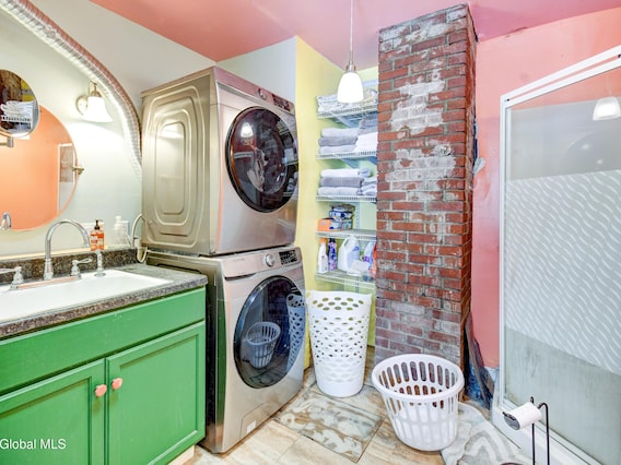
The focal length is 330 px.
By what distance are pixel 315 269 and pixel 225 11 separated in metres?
1.81

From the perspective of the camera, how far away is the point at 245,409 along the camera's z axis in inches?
67.3

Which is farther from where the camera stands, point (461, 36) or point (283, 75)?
point (283, 75)

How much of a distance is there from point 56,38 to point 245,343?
1722 mm

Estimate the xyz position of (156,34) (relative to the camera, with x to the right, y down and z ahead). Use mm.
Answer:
(-1032, -1331, 2179)

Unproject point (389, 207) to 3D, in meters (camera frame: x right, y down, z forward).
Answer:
(0.53, -0.17, 2.20)

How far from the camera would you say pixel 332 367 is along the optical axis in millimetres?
2135

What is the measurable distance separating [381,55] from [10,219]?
2311mm

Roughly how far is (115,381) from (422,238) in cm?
176

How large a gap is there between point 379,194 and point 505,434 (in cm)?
154

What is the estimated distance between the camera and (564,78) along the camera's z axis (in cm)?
160

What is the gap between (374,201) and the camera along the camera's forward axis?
93.8 inches

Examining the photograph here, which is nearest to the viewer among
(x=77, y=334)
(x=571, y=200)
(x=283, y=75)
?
(x=77, y=334)

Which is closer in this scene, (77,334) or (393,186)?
(77,334)

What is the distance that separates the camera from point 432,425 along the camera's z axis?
163 cm

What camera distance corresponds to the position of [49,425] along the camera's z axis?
1.06 meters

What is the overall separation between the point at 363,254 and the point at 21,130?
2.17 metres

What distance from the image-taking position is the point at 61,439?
1.10m

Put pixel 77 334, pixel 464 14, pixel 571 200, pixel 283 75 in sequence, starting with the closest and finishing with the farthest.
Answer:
pixel 77 334
pixel 571 200
pixel 464 14
pixel 283 75

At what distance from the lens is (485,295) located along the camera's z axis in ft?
7.80

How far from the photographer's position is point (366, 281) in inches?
94.1

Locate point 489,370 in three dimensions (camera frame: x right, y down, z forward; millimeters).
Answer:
(1253, 971, 2315)

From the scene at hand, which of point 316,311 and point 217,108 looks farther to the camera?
point 316,311
